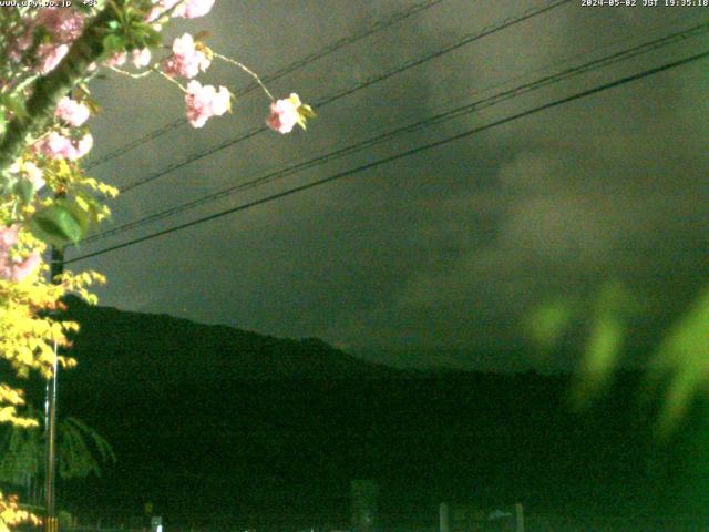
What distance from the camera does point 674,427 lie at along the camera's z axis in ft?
114

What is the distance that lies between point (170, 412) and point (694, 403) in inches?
1160

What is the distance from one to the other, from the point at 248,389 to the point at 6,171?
49377 millimetres

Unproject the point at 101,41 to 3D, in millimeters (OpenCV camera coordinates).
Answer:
(-1014, -898, 3924)

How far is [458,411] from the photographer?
4322cm

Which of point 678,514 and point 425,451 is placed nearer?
point 678,514

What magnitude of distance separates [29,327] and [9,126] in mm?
6107

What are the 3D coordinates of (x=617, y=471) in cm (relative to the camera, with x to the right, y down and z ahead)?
(971, 758, 3616)

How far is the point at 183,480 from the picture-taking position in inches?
1964

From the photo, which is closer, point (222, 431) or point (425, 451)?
point (425, 451)

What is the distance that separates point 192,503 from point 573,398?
2051cm

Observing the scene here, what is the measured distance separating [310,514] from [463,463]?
24.6 feet

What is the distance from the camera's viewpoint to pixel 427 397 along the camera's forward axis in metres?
44.7

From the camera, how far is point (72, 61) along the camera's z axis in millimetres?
3949

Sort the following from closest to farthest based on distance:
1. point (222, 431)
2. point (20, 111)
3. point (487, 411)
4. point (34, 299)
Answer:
point (20, 111), point (34, 299), point (487, 411), point (222, 431)

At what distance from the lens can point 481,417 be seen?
138ft

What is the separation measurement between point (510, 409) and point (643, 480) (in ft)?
23.8

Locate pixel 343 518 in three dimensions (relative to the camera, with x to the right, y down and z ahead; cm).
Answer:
(-45, 1081, 4203)

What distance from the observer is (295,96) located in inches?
205

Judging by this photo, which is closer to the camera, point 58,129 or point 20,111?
point 20,111

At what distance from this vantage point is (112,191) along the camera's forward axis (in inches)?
422

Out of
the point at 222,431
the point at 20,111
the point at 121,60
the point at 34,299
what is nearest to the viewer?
the point at 20,111

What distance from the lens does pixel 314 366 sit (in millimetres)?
63844
